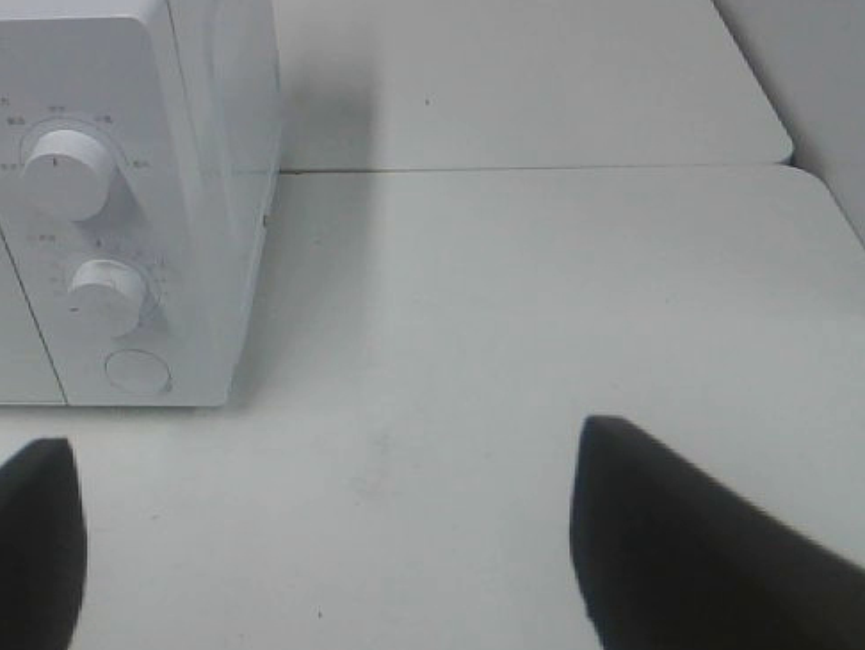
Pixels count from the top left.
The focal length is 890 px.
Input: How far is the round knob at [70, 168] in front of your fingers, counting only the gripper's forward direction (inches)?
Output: Roughly 9.6 in.
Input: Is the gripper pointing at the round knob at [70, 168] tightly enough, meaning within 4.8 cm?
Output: no
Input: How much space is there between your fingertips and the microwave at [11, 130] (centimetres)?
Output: About 27.6 cm straight-line.
